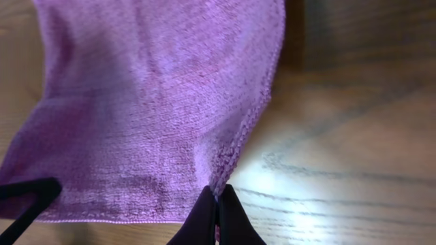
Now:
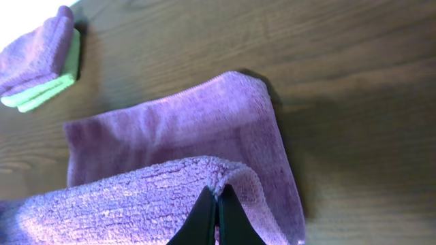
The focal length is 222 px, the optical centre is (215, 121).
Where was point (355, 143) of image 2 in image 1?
out of view
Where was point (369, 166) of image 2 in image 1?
out of view
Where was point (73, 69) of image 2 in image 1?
out of view
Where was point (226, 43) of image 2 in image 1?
out of view
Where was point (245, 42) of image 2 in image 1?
out of view
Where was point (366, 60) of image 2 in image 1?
out of view
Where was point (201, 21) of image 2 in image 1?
out of view
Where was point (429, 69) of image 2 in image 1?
out of view
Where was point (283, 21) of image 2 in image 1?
out of view
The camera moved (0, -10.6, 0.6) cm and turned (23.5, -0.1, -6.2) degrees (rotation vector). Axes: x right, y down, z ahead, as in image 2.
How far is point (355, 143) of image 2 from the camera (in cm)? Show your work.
Same point in image 1: out of view, so can't triangulate
Depth ≈ 16.9 cm
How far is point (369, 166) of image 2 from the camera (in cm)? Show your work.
Same point in image 1: out of view, so can't triangulate
Depth ≈ 16.1 cm
